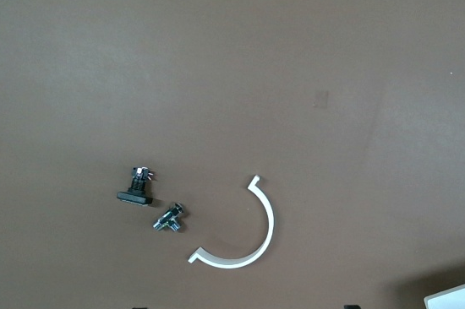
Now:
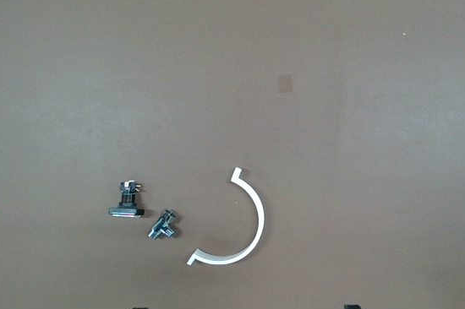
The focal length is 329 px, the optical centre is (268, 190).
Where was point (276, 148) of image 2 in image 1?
[299, 162]
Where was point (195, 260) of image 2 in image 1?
[197, 259]
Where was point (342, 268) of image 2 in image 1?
[340, 291]
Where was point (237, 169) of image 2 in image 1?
[256, 177]
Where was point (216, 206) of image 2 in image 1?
[227, 209]
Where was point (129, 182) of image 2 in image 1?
[142, 169]
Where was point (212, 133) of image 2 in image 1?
[237, 135]
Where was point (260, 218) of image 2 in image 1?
[270, 229]
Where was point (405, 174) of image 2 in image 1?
[420, 212]
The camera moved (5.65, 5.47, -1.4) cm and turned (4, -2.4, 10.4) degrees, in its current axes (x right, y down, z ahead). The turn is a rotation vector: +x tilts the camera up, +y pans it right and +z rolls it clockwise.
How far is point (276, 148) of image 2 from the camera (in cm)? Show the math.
In image 1: (299, 162)
Lens distortion: small
With the camera's turn undone = (299, 162) rotated by (-4, 2.4, -10.4) degrees = (309, 178)
Shift in x = 309 − 276 = 33 px
Pixels from centre = 309 − 268 = 41 px
Depth = (focal length × move right − pixels from centre × move ahead) / shift = (329 × 5.65 − 41 × (-1.4)) / 33 = (1858.85 − (-57.4)) / 33 = 1916.25 / 33 = 58.1 cm
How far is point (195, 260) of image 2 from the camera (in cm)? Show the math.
In image 1: (197, 259)
Lens distortion: small
With the camera's turn undone = (197, 259) rotated by (-4, 2.4, -10.4) degrees = (226, 293)
Shift in y = 293 − 260 = 33 px
Pixels from centre = 293 − 190 = 103 px
Depth = (focal length × move down − pixels from centre × move ahead) / shift = (329 × 5.47 − 103 × (-1.4)) / 33 = (1799.63 − (-144.2)) / 33 = 1943.83 / 33 = 58.9 cm
